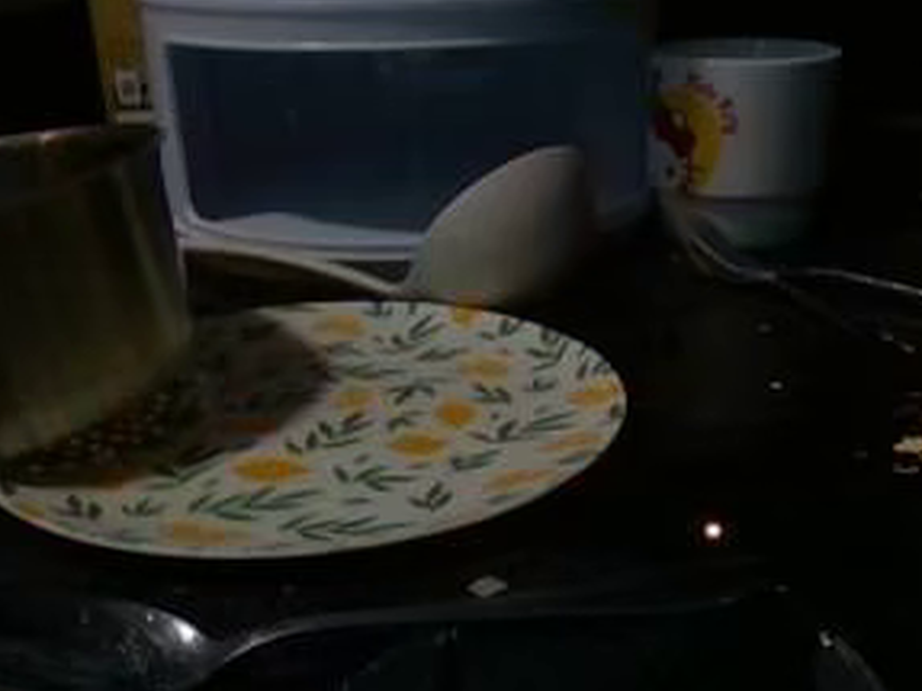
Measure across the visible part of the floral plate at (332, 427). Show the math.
Physical size ~ 16.6 cm
Opposite edges: (43, 456), (625, 398)
Size in pixels = sqrt((625 - 43)**2 + (456 - 398)**2) = 585 px
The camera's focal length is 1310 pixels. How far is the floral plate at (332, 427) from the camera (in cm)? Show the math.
Distance from the camera = focal length * physical size / size in pixels = 1310 * 16.6 / 585 = 37.2 cm
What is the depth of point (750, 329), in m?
0.470
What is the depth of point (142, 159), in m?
0.375
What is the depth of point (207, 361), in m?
0.441
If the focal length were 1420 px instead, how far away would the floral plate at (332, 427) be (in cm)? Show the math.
Distance from the camera = focal length * physical size / size in pixels = 1420 * 16.6 / 585 = 40.3 cm
